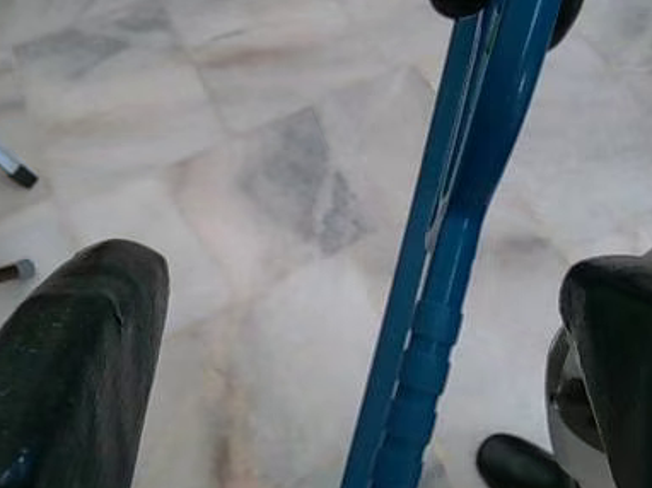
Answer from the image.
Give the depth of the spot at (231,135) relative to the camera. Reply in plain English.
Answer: The spot at (231,135) sits 104.5 cm from the camera.
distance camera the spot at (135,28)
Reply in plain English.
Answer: From the lens, the spot at (135,28) is about 116.3 cm away.
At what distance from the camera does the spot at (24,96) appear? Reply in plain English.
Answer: The distance from the camera to the spot at (24,96) is 110.0 cm.
